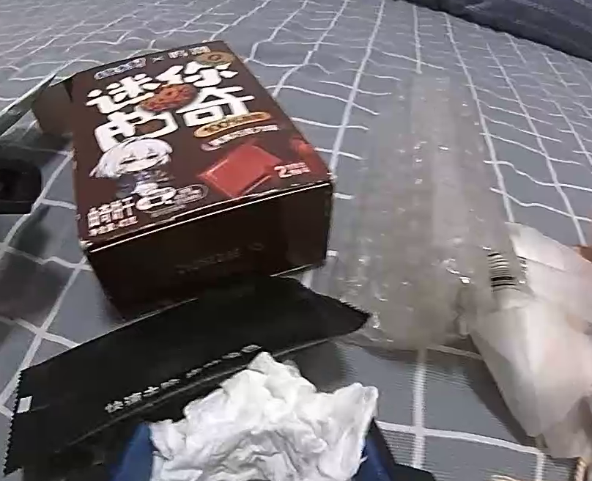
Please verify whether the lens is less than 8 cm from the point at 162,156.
Nope
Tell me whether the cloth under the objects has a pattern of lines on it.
Yes, it does.
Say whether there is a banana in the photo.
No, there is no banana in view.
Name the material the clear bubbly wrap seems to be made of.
Clear plastic
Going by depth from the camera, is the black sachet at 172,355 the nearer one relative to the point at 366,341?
Yep
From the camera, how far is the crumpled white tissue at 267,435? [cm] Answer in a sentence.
That's 10.7 cm.
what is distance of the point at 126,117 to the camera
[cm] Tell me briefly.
18.4 cm from the camera.
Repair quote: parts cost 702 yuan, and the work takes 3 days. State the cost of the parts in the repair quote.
The parts cost 702 yuan.
